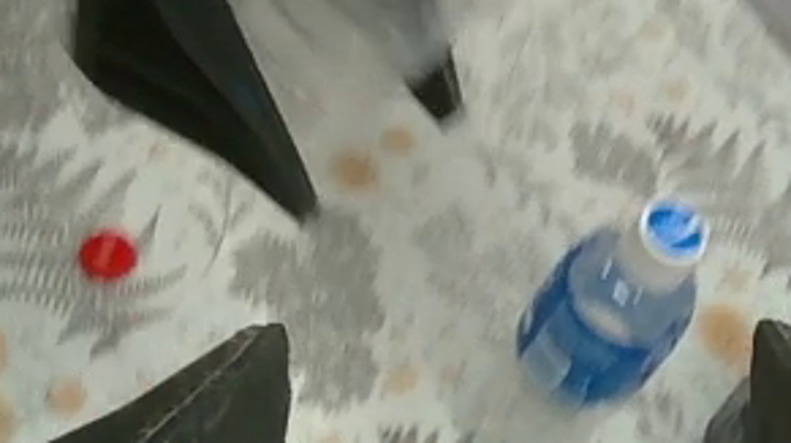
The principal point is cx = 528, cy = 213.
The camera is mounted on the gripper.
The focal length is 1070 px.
Q: Tell me the x, y and z of the small bottle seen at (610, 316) as seen from the camera, in centimetres, with x right, y down, z forward.
A: (3.4, 4.3, 44.4)
